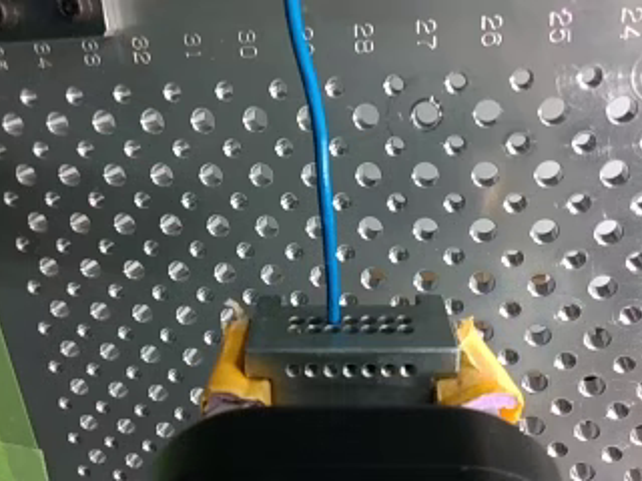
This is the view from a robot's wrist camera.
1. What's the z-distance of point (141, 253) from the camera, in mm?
Maybe 249mm.
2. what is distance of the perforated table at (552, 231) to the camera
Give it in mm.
I'd say 204mm.
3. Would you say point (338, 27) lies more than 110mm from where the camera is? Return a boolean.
true
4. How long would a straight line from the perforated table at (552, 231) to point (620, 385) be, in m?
The distance is about 0.065m.
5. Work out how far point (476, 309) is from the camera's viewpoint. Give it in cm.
22.1cm.
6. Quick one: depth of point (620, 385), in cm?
The depth is 21.8cm.
